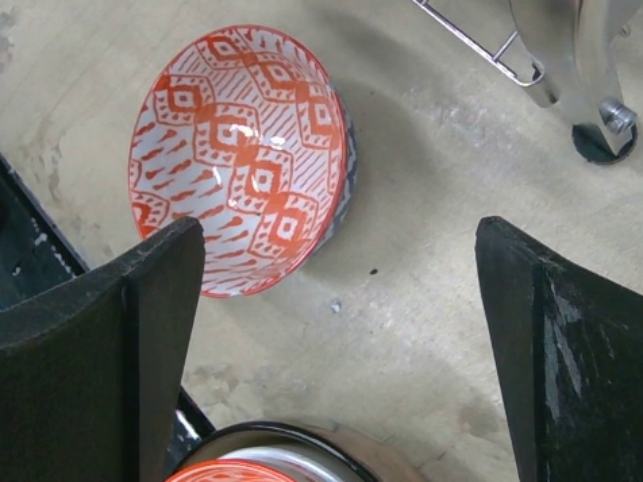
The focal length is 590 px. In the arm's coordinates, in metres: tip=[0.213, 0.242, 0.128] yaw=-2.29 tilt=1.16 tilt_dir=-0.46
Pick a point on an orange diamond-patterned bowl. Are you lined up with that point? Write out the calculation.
Orange diamond-patterned bowl: at (237, 157)
Spot straight below the gripper: (482, 247)
Offset right in the image ≈ -0.120 m
Offset up in the image ≈ 0.049 m
Image right, in the arm's axes = (cos(yaw), sin(yaw)) = (cos(-2.29), sin(-2.29)) = (-0.659, -0.752)
Image up, in the arm's axes = (-sin(yaw), cos(yaw)) = (0.752, -0.659)
Move = offset right × image right + offset up × image up = -0.120 × (-0.659, -0.752) + 0.049 × (0.752, -0.659) = (0.116, 0.058) m
Target = tip + move = (0.213, 0.242) + (0.116, 0.058) = (0.329, 0.300) m
Distance to move = √(0.116² + 0.058²) = 0.130 m
Lined up (within 0.02 m)? 0.130 ≥ 0.02, so no
